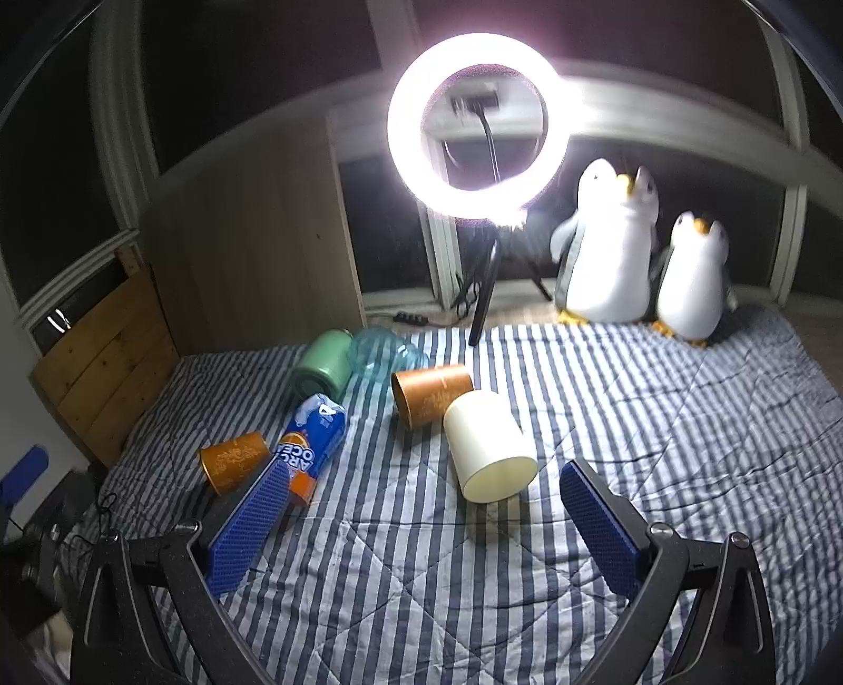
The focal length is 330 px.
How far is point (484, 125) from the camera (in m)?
0.361
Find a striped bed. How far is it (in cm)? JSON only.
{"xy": [659, 422], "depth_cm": 32.9}
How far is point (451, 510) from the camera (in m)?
0.313
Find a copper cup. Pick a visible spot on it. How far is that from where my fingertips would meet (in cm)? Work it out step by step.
Where the fingertips would meet: pixel (426, 454), depth ≈ 12.9 cm
Copper cup: pixel (430, 395), depth ≈ 37.3 cm
Ahead = object depth - fingertip depth = 37.3 - 12.9 = 24.4 cm
Right of the fingertips ≈ 0.6 cm
Down from the fingertips ≈ -0.1 cm
Straight-line distance = sqrt(ahead^2 + right^2 + down^2) = sqrt(24.4^2 + 0.6^2 + (-0.1)^2) = 24.4 cm
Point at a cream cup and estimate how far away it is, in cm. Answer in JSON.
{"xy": [490, 451], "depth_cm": 28.0}
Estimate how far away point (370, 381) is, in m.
0.497
